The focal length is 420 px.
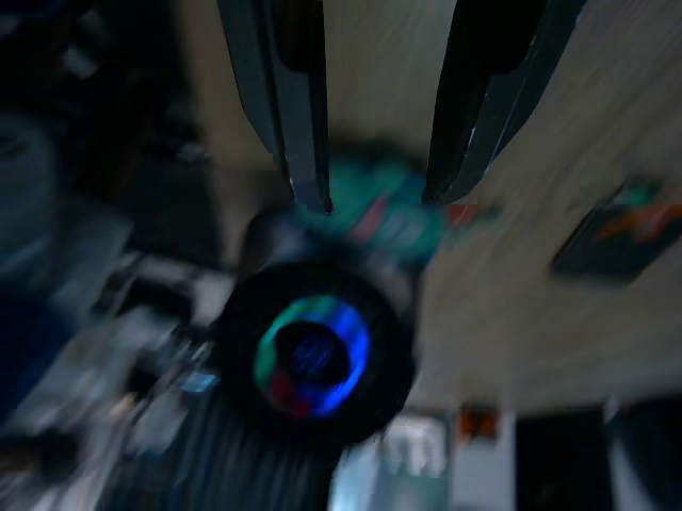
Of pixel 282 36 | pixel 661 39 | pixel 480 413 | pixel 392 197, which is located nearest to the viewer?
pixel 282 36

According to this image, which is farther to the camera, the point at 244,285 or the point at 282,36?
the point at 244,285

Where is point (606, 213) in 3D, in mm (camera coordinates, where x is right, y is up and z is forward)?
(172, 31, 274)

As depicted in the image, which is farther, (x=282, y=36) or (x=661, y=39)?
(x=661, y=39)

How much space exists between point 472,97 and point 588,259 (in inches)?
11.94

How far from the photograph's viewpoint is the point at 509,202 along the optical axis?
281 millimetres

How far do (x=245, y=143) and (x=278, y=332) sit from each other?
0.391ft

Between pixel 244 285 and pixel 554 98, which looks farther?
pixel 244 285

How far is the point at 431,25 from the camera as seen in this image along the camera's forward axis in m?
0.181

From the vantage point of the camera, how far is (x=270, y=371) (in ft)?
0.879

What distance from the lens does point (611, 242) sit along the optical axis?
30.1cm

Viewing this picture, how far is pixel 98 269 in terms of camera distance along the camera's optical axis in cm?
85.9

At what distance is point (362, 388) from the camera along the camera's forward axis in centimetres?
27.5

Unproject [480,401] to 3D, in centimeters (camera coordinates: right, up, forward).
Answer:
(30.4, -31.0, 93.1)

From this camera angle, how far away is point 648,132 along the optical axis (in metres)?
0.214

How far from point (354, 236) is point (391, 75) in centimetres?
10.0

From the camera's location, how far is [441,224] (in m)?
0.264

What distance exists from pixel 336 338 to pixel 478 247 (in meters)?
0.143

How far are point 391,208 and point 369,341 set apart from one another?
0.288ft

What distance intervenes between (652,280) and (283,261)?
0.306 meters

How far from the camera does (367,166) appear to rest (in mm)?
242

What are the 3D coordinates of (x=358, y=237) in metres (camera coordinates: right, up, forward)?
(0.011, 0.014, 0.271)

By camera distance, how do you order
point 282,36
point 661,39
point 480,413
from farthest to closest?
1. point 480,413
2. point 661,39
3. point 282,36
